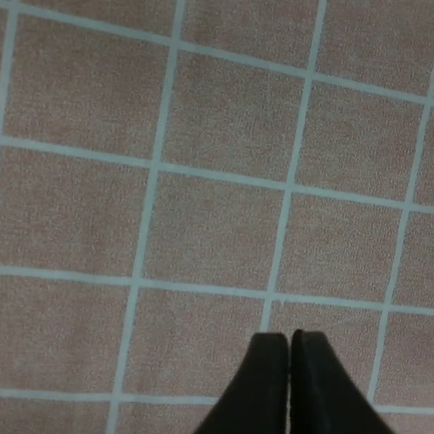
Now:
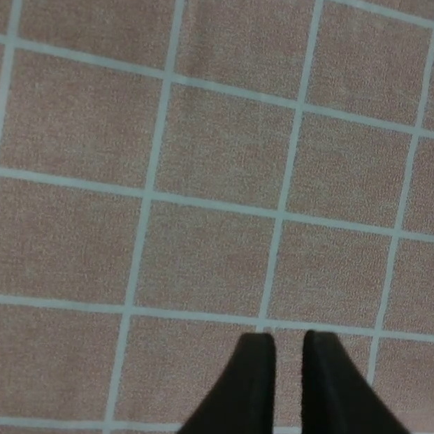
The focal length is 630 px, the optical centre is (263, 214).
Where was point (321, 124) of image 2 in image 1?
[331, 94]
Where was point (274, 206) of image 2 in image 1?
[283, 178]
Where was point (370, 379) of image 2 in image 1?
[379, 356]
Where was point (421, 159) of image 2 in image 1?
[432, 130]
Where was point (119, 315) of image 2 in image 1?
[127, 287]
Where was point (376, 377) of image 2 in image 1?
[385, 351]
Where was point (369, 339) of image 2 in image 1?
[378, 313]
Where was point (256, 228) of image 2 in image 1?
[265, 200]
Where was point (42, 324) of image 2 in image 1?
[49, 296]
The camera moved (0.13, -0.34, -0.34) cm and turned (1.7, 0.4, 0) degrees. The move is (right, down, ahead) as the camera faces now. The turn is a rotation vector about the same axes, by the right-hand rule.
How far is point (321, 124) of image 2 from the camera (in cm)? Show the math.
Match in image 1: (331, 94)
Lens distortion: small
With the camera's turn undone = (331, 94) rotated by (-1.7, -0.4, 0) degrees = (326, 113)
Shift in y = 113 − 124 = -11 px
Pixels from centre = 113 − 214 = -101 px
Depth = (focal length × move down − pixels from centre × move ahead) / shift = (630 × (-0.34) − (-101) × (-0.34)) / (-11) = (-214.2 − 34.34) / (-11) = -248.54 / (-11) = 22.6 cm
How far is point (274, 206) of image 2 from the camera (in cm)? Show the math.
Match in image 1: (283, 178)
Lens distortion: small
With the camera's turn undone = (283, 178) rotated by (-1.7, -0.4, 0) degrees = (279, 197)
Shift in y = 197 − 206 = -9 px, too small to triangulate
Depth by eye ≈ 22.5 cm
